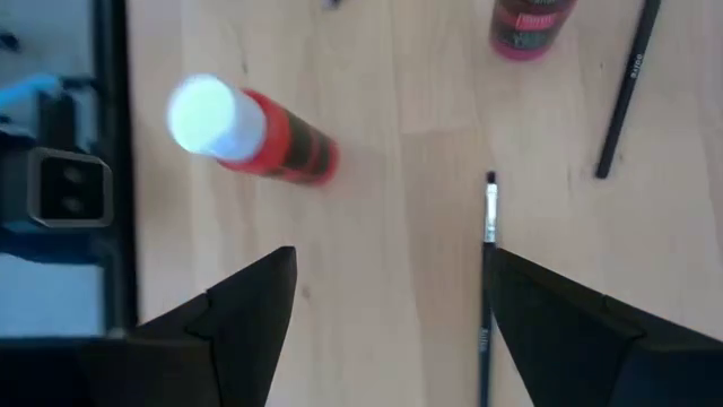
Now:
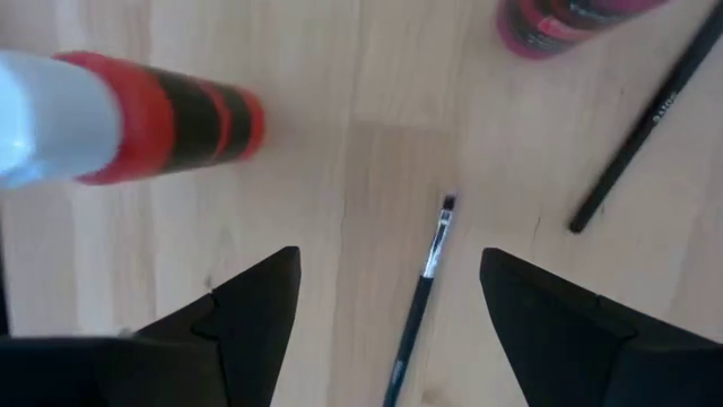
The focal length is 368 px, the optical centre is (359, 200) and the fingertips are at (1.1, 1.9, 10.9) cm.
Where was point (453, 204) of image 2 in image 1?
[494, 178]
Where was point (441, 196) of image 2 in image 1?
[483, 176]
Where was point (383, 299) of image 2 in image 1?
[455, 272]
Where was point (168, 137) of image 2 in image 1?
[286, 145]
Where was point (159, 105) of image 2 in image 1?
[285, 125]
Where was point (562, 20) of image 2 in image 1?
[531, 13]
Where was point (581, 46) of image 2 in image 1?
[557, 39]
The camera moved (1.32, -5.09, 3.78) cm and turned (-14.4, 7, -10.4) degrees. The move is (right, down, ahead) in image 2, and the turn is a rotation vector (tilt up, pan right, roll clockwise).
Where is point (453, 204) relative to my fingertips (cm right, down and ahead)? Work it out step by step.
Match in image 1: (494, 178)
Lens distortion: small
Without the rotation = (494, 178) rotated by (14.4, -7, 10.4) degrees = (459, 106)
Parallax in y = 106 - 204 = -98 px
Pixels from centre = 106 - 200 = -94 px
Depth = (focal length × move down - pixels from centre × move ahead) / parallax = (368 × (-5.09) - (-94) × 3.78) / (-98) = (-1873.12 - (-355.32)) / (-98) = -1517.8 / (-98) = 15.5 cm
Right of the camera = (x - centre x) × depth / focal length = (453 - 359) × 15.5 / 368 = 4.0 cm
Down from the camera = (y - centre y) × depth / focal length = (204 - 200) × 15.5 / 368 = 0.2 cm
Offset = (right, down, depth) - fingertips = (4.0, 0.2, 15.5) - (1.1, 1.9, 10.9) = (2.9, -1.7, 4.6) cm
Between the fingers? no
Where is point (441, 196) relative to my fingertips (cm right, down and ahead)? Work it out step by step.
Match in image 1: (483, 176)
Lens distortion: small
Without the rotation = (483, 176) rotated by (14.4, -7, 10.4) degrees = (449, 102)
Parallax in y = 102 - 196 = -94 px
Pixels from centre = 102 - 200 = -98 px
Depth = (focal length × move down - pixels from centre × move ahead) / parallax = (368 × (-5.09) - (-98) × 3.78) / (-94) = (-1873.12 - (-370.44)) / (-94) = -1502.68 / (-94) = 16.0 cm
Right of the camera = (x - centre x) × depth / focal length = (441 - 359) × 16.0 / 368 = 3.6 cm
Down from the camera = (y - centre y) × depth / focal length = (196 - 200) × 16.0 / 368 = -0.2 cm
Offset = (right, down, depth) - fingertips = (3.6, -0.2, 16.0) - (1.1, 1.9, 10.9) = (2.5, -2.1, 5.1) cm
Between the fingers? no
